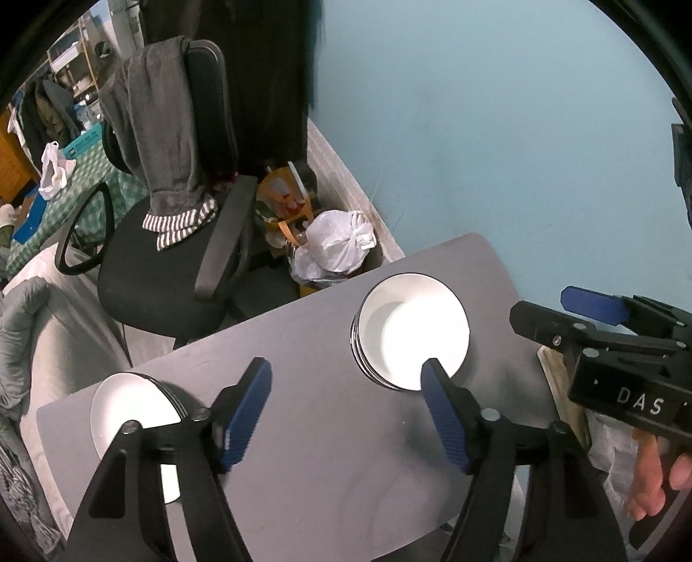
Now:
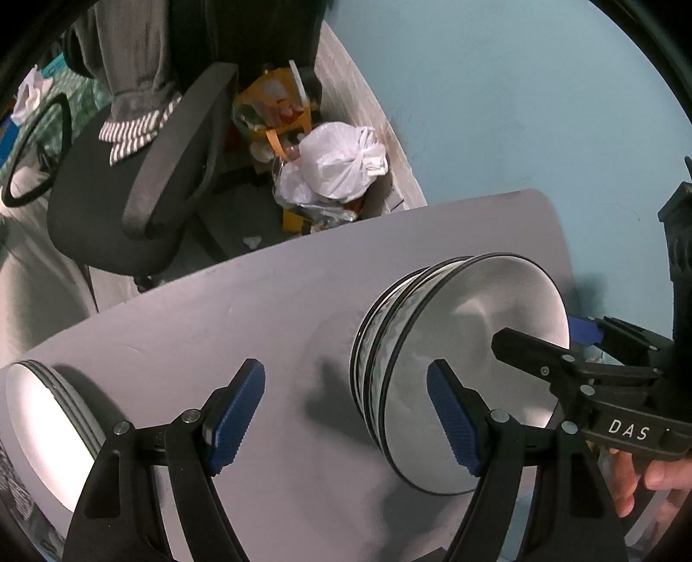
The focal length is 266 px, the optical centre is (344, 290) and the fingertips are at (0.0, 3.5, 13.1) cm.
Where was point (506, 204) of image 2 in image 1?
[454, 247]
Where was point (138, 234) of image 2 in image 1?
[207, 299]
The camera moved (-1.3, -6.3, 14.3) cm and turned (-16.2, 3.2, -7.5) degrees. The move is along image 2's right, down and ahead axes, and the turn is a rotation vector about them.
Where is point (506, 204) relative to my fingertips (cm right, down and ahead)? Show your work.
In image 1: (454, 247)
Lens distortion: too large to triangulate
Depth ~ 21.5 cm
Right of the camera ~ 15.7 cm
Down from the camera ~ -8.4 cm
From the fingertips = (right, down, depth) - fingertips = (15.7, -8.4, 21.5) - (0.0, 3.5, 13.1) = (15.7, -11.9, 8.4) cm
If I closed now, would that point be between the fingertips? no
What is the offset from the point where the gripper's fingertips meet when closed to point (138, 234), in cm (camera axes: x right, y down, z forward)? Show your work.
In image 1: (207, 299)
Lens distortion: too large to triangulate
Depth ~ 21.8 cm
Right of the camera ~ -22.3 cm
Down from the camera ~ -6.1 cm
From the fingertips = (right, down, depth) - fingertips = (-22.3, -6.1, 21.8) - (0.0, 3.5, 13.1) = (-22.3, -9.6, 8.7) cm
If I closed now, would that point be between the fingertips? no
